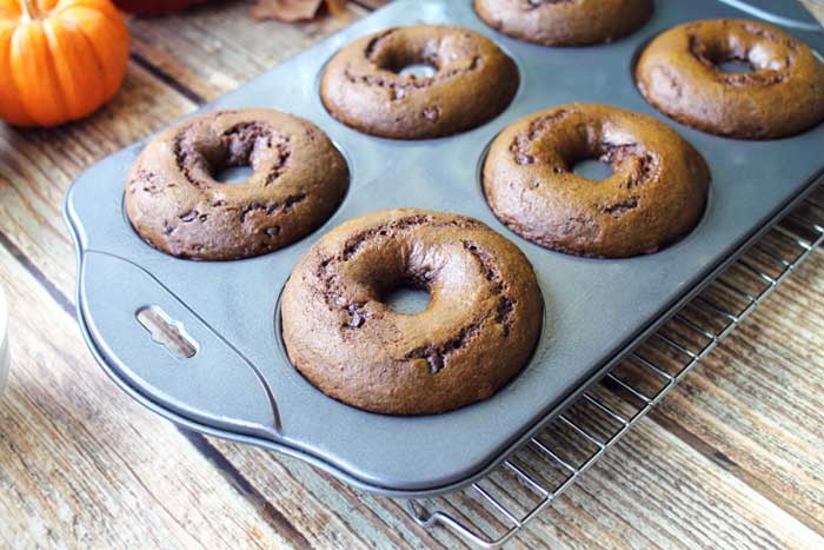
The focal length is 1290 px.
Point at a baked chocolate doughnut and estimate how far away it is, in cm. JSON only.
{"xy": [406, 343], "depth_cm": 39.0}
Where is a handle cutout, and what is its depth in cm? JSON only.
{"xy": [167, 332], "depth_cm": 44.7}
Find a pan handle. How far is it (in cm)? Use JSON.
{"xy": [171, 350], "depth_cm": 43.0}
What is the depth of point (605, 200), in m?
0.431
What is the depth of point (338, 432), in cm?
37.9
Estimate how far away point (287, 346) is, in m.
0.403
